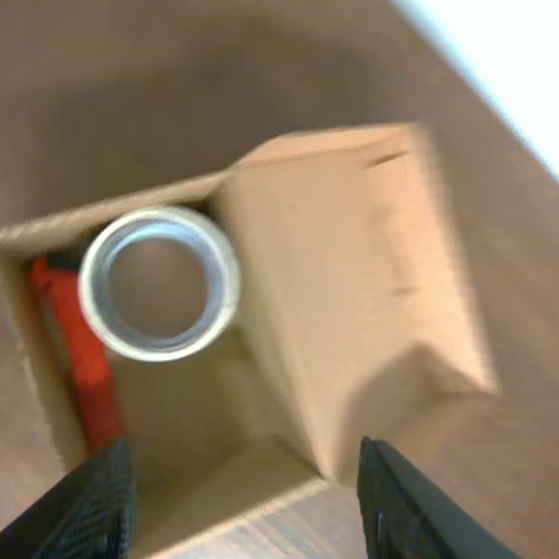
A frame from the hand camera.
Along the viewing direction, how far away is the box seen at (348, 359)? No need to be exact. Use a full sentence.
In camera coordinates, the box has a depth of 32 cm.

Is the box on the left or right of the gripper as seen in the photo? Use a full sentence.
Compared with the jaws, the box is off to the right.

